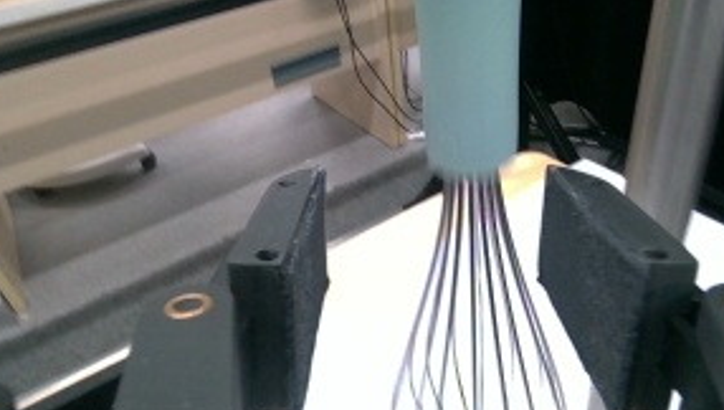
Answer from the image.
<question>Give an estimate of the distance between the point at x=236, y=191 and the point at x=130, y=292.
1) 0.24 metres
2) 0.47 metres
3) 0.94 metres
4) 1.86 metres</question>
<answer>2)</answer>
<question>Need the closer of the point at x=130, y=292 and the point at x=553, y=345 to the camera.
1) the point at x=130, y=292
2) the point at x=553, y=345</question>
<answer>2)</answer>
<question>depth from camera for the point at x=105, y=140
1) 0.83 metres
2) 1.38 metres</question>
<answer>2)</answer>
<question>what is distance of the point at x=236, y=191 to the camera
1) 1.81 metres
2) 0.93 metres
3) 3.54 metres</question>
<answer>1)</answer>
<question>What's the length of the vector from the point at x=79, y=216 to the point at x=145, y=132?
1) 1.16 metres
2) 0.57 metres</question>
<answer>2)</answer>
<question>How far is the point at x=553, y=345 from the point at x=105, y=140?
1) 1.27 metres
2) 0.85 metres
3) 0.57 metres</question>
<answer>1)</answer>
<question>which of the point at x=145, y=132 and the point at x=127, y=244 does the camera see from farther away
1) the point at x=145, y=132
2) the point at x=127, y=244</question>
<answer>2)</answer>
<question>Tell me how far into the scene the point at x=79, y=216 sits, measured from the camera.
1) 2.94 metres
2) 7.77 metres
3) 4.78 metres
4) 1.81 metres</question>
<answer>4)</answer>
